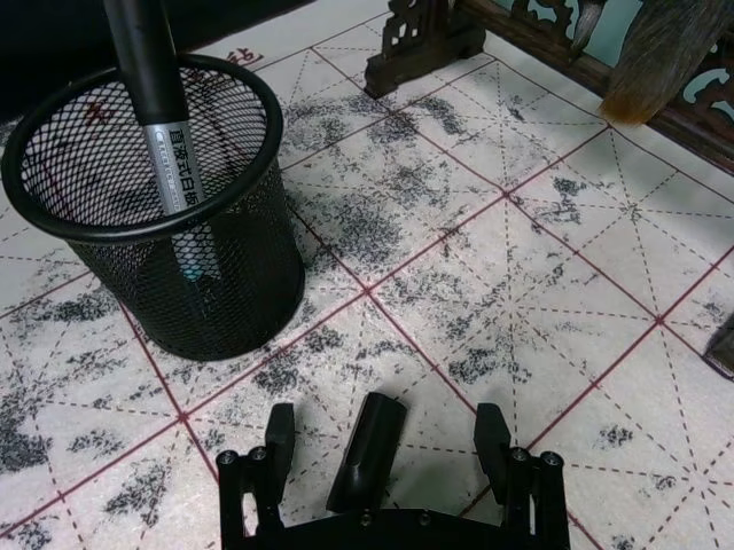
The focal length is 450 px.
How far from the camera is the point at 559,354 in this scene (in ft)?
0.672

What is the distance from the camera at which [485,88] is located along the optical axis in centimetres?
31.2

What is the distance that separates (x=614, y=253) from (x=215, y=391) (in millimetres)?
209

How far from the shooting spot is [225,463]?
0.132 metres

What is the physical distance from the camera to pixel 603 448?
183mm

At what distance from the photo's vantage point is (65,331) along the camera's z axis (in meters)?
0.214

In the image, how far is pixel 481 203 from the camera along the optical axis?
0.254 m

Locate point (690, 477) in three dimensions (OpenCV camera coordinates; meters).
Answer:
(0.129, 0.080, 0.177)

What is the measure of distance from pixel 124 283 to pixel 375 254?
4.80 inches

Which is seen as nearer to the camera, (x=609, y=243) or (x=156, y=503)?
(x=156, y=503)

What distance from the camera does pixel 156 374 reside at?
0.664 ft

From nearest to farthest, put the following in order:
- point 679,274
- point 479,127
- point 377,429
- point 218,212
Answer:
1. point 218,212
2. point 377,429
3. point 679,274
4. point 479,127

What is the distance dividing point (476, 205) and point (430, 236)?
0.114 feet

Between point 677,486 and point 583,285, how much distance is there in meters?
0.093

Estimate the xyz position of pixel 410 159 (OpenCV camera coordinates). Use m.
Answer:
(0.028, -0.070, 0.274)

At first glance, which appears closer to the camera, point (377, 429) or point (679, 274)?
point (377, 429)

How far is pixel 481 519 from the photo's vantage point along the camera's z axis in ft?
0.558
